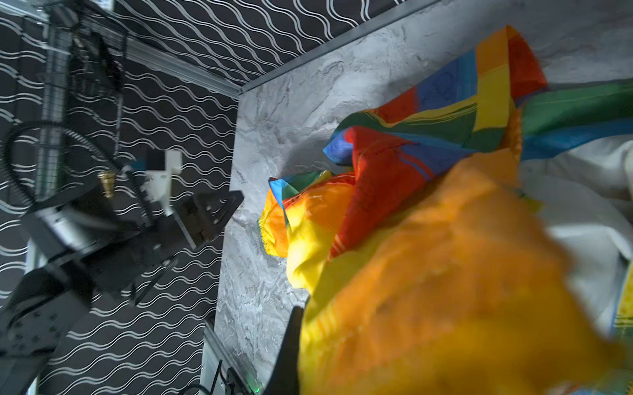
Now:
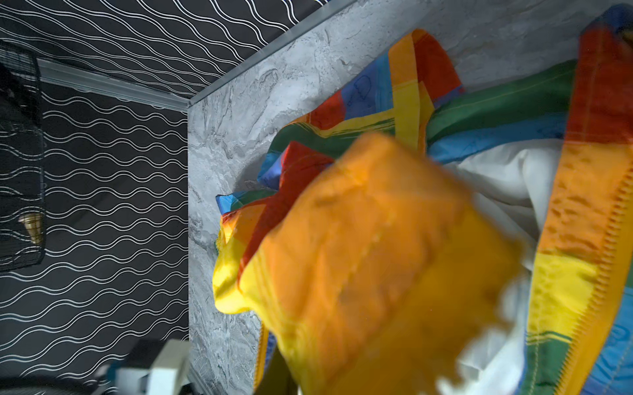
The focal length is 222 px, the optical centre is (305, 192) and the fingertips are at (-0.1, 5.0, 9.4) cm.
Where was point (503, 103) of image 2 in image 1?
[601, 102]
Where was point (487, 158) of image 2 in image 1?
[584, 151]
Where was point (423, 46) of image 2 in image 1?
[515, 44]
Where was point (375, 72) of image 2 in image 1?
[457, 68]
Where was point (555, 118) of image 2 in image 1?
out of view
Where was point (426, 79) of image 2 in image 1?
[514, 77]
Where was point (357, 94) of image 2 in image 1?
[433, 88]
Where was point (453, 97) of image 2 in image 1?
[543, 95]
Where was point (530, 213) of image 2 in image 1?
[628, 205]
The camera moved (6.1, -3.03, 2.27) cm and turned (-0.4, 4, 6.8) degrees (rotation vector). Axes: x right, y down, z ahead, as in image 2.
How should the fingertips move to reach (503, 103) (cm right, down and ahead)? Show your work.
Same point in image 1: (601, 102)
Lens distortion: small
Without the rotation = (601, 102) rotated by (0.4, -4, -6.8) degrees = (551, 77)
Parallax in x = 551 - 503 = 48 px
Pixels from centre = 551 - 305 = 246 px
Depth = (focal length * move right - pixels from centre * move ahead) / parallax = (222 * 6.1 - 246 * 2.27) / 48 = (1354.2 - 558.42) / 48 = 795.78 / 48 = 16.6 cm
Right of the camera ≈ 14.9 cm
Down from the camera ≈ -6.2 cm
From the fingertips = (right, down, depth) - fingertips = (14.9, -6.2, 16.6) - (-0.1, 5.0, 9.4) = (15.0, -11.2, 7.2) cm
Between the fingers? no
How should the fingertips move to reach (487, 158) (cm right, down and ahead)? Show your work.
Same point in image 1: (584, 151)
Lens distortion: small
Without the rotation = (584, 151) rotated by (0.4, -4, -6.8) degrees = (541, 123)
Parallax in x = 541 - 487 = 54 px
Pixels from centre = 541 - 305 = 236 px
Depth = (focal length * move right - pixels from centre * move ahead) / parallax = (222 * 6.1 - 236 * 2.27) / 54 = (1354.2 - 535.72) / 54 = 818.48 / 54 = 15.2 cm
Right of the camera ≈ 12.6 cm
Down from the camera ≈ -2.2 cm
From the fingertips = (right, down, depth) - fingertips = (12.6, -2.2, 15.2) - (-0.1, 5.0, 9.4) = (12.7, -7.2, 5.8) cm
Between the fingers? no
